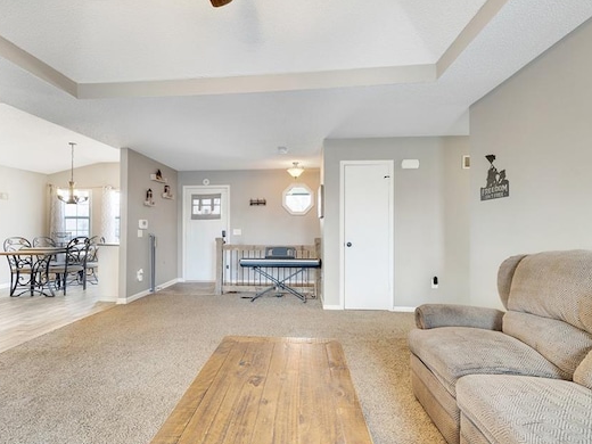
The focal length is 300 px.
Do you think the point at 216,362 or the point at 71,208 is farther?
the point at 71,208

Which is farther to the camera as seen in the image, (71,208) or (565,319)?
(71,208)

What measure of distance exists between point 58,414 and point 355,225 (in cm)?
373

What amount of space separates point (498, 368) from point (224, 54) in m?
2.79

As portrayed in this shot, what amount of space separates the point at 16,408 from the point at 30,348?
1.18 metres

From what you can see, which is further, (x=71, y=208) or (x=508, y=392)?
(x=71, y=208)

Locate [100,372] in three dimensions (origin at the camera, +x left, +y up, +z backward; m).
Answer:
(1.58, -1.22, -2.29)

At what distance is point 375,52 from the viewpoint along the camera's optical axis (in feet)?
8.31

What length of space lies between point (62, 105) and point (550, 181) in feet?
14.3

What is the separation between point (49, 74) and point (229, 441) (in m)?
3.18

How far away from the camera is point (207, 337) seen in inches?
124

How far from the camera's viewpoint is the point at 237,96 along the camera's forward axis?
2.87m

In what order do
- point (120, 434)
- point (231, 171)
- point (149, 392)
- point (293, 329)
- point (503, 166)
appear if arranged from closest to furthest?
point (120, 434)
point (149, 392)
point (503, 166)
point (293, 329)
point (231, 171)

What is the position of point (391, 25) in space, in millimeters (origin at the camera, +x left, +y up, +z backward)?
(-659, 1384, -2219)

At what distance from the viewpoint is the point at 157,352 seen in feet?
8.95

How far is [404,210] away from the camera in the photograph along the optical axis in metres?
4.44

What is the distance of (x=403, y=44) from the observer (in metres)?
2.45

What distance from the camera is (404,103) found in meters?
3.21

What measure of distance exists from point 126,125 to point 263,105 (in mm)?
1829

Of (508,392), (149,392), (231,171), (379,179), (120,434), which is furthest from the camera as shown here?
(231,171)

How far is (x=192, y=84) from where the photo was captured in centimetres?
281

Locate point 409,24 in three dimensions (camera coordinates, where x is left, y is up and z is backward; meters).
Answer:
(-0.78, 1.38, -2.22)

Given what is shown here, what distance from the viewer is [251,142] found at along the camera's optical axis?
4505 millimetres
